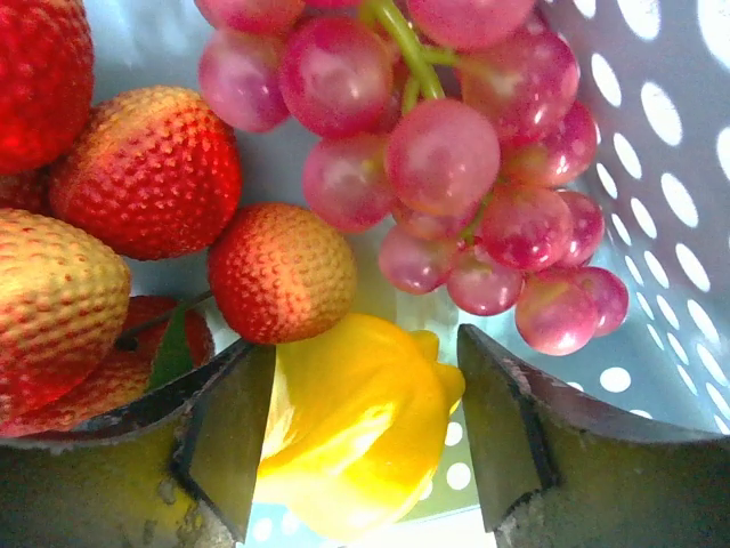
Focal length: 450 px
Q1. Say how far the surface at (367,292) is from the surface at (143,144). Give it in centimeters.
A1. 7.9

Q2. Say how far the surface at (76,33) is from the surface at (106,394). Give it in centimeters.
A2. 7.9

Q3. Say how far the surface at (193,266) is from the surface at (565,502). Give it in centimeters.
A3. 12.0

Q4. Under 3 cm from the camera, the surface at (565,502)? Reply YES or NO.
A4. NO.

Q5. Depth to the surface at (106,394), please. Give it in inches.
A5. 4.2

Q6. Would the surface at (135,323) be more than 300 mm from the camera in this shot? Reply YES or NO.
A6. NO.

